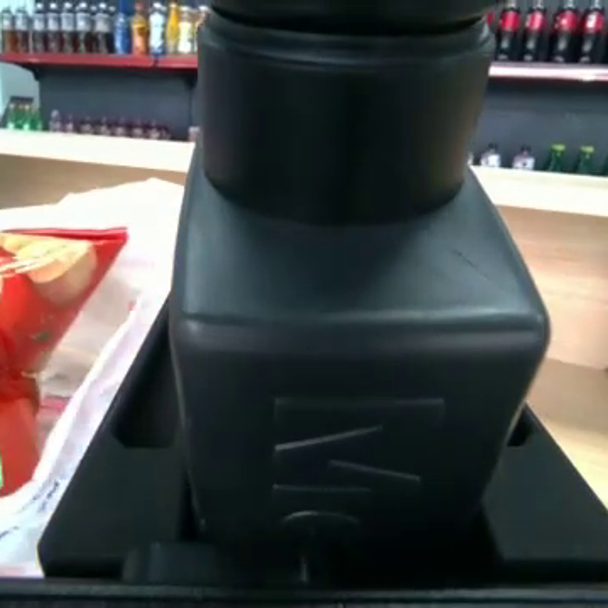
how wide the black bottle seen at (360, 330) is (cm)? The black bottle seen at (360, 330) measures 3.7 cm across.
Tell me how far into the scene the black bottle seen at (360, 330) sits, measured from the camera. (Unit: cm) Along the camera's viewing axis, the black bottle seen at (360, 330) is 5.4 cm out.
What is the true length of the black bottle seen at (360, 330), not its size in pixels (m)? Based on the photo, the length of the black bottle seen at (360, 330) is estimated at 0.061 m.
